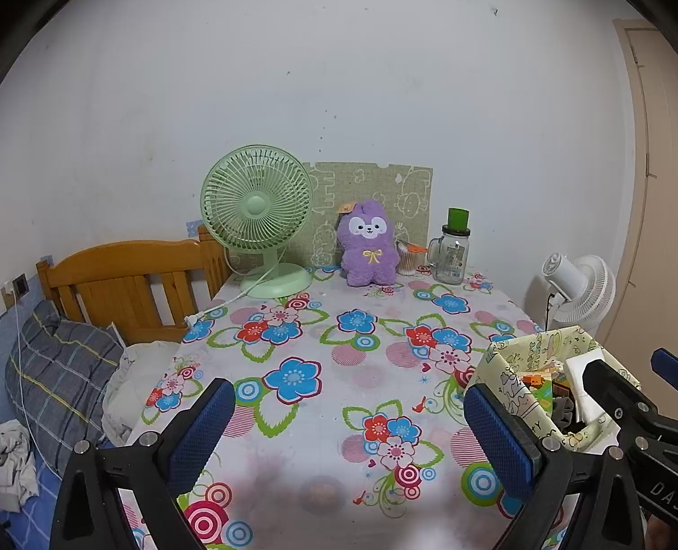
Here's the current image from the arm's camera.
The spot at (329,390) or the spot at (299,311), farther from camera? spot at (299,311)
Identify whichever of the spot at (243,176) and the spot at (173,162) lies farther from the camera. spot at (173,162)
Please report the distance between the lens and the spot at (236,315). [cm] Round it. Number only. 53
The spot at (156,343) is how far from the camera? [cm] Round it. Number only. 56
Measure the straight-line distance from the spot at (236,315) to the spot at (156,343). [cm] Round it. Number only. 26
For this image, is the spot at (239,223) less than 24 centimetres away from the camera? Nope
